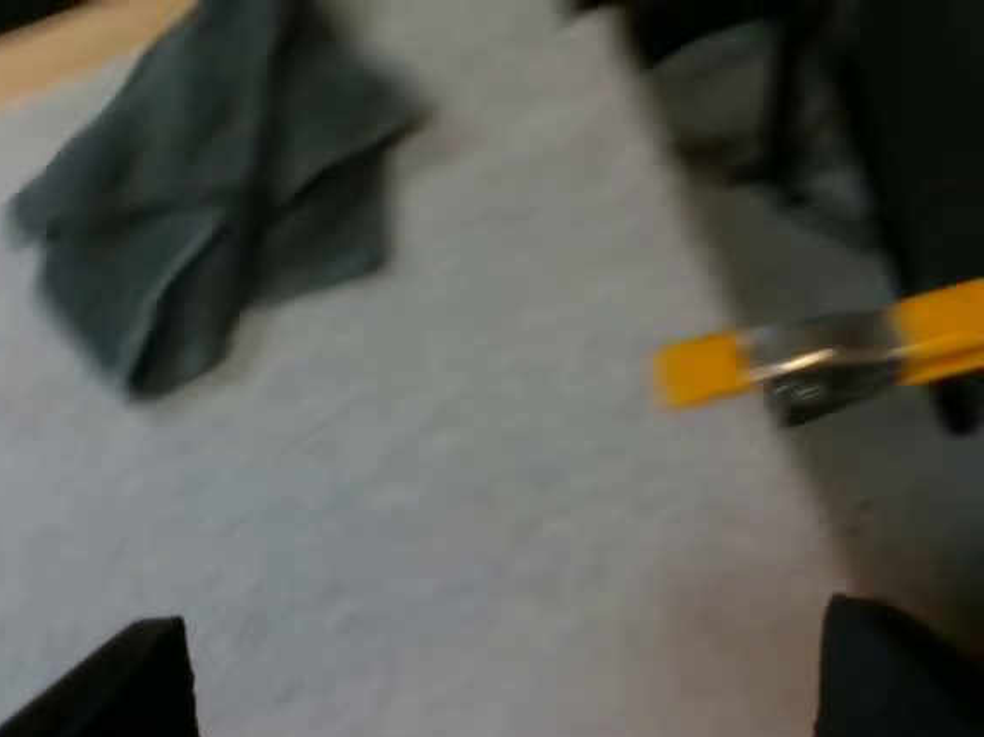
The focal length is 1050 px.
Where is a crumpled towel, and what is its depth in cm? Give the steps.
Location: (207, 191)
Edge pixels: (87, 351), (357, 56)
Size in pixels = sqrt((357 - 87)^2 + (351 - 56)^2) = 400 px
Actual size ≈ 19.8 cm
Depth = focal length * actual size / size in pixels = 1050 * 19.8 / 400 = 52.0 cm
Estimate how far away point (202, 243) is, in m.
0.49
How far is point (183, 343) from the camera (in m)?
0.48
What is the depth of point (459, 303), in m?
0.48
